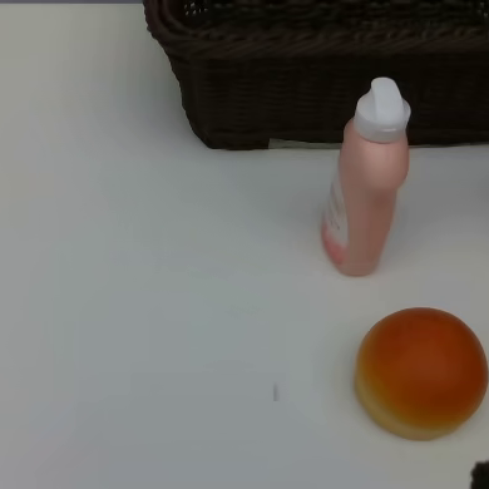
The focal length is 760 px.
**Ignore everything else; how wide is the red-orange bun at (x=421, y=371), in centimeters? Roughly is fine.**
approx. 7 cm

**Ignore everything else; how wide is the pink bottle at (x=365, y=188), in centimeters? Roughly is fine.**
approx. 4 cm

**Depth to the pink bottle at (x=365, y=188), please. In centimeters, please. Roughly is fine.**
approx. 42 cm

**How far is the red-orange bun at (x=421, y=371) to the pink bottle at (x=365, y=188), in centimeters? Roughly is fine.**
approx. 11 cm

